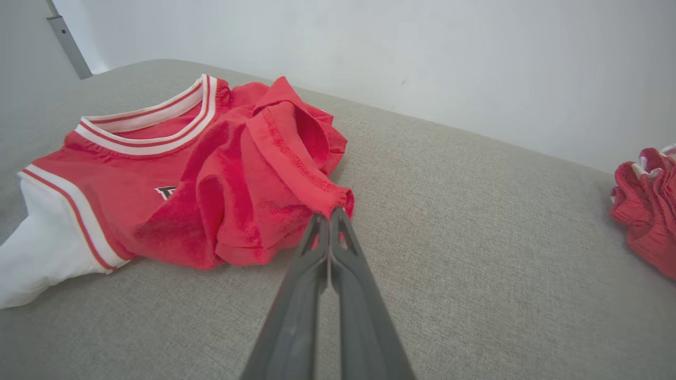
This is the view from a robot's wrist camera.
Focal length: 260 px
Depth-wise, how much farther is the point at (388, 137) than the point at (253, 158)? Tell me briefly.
Depth difference is 7.5 in.

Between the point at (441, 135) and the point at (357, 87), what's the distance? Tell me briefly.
They're about 11.3 in apart.

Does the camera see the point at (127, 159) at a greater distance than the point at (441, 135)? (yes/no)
No

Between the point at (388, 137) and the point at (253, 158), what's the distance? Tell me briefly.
The distance is about 9.1 in.

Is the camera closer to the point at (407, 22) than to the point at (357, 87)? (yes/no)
Yes

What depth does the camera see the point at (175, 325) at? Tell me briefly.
Roughly 6.7 in from the viewpoint.

